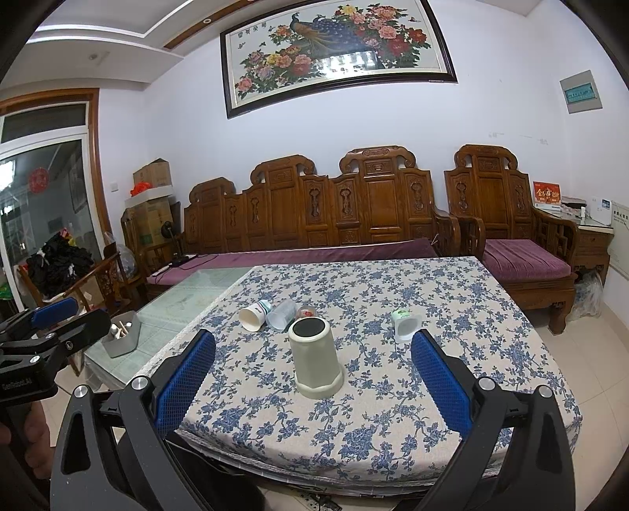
Operator: What's the distance from my viewpoint to the spot at pixel [328, 336]? No need to be exact. Say it as you would aloud.
Robot: Thirty-seven centimetres
Operator: Between the spot at pixel [146, 142] and the spot at pixel [357, 436], how far is it? No need to be exact. Say it as you would aloud.
Robot: Three hundred two centimetres
Operator: How far back from the lens is the spot at pixel [146, 142]? No need to be exact. Say it as you would aloud.
Robot: One hundred ninety-seven centimetres
Operator: How distant is the spot at pixel [293, 193] from the spot at pixel [354, 244]? No need to be exact. Say it as you would aloud.
Robot: Fifty-seven centimetres
Operator: Find the distance between the spot at pixel [354, 244] and the camera. No need to be exact. Say it as you would aloud.
Robot: One hundred sixty-three centimetres
Operator: Depth estimate for the spot at pixel [357, 436], please. No need to be exact. Say it as you would aloud.
Robot: Thirty centimetres
Operator: Does the gap between the lens and the spot at pixel [350, 238] exceed 360 centimetres?
Robot: No
Operator: Quick one: depth of the spot at pixel [293, 193]? No need to be exact. Say it as you would aloud.
Robot: One hundred seventy-one centimetres
